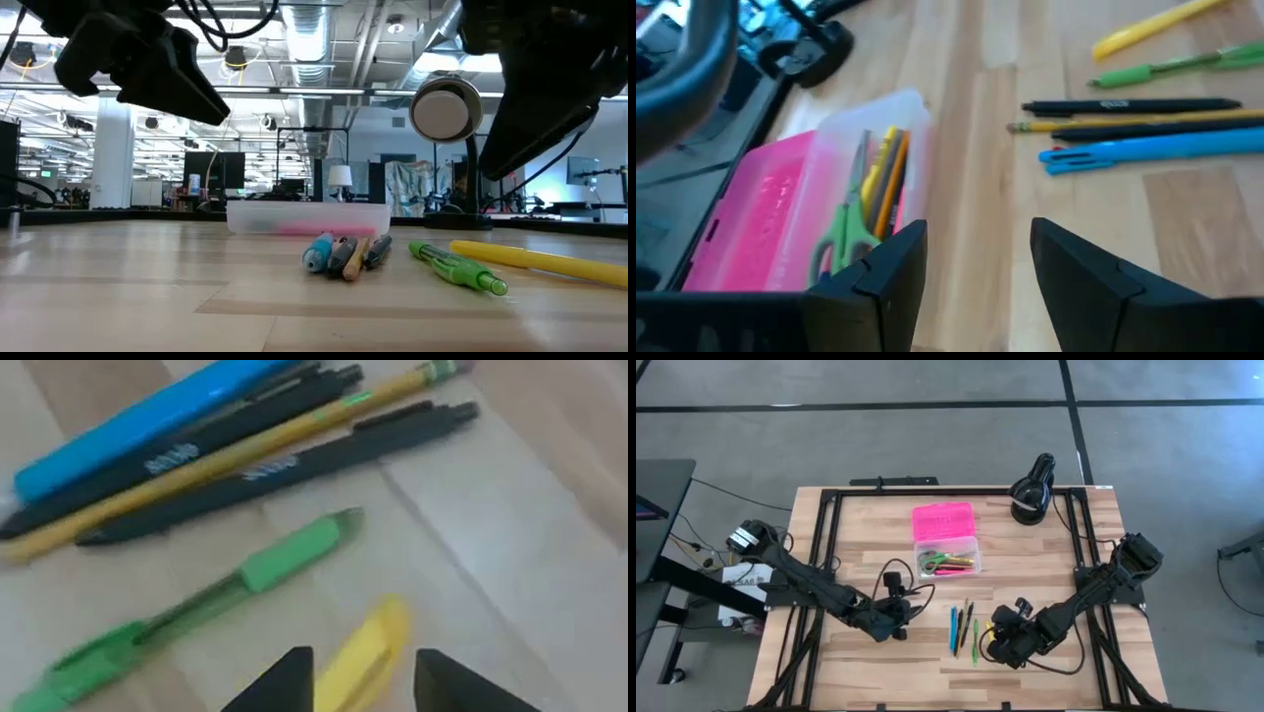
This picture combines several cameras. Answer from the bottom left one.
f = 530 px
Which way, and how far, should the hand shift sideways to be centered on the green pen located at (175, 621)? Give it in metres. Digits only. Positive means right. -0.056
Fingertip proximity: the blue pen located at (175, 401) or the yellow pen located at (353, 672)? yellow pen
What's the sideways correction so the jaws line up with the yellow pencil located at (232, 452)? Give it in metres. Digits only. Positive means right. -0.039
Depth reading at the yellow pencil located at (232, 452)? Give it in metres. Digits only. 0.187
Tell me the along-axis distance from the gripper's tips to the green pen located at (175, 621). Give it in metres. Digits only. 0.061
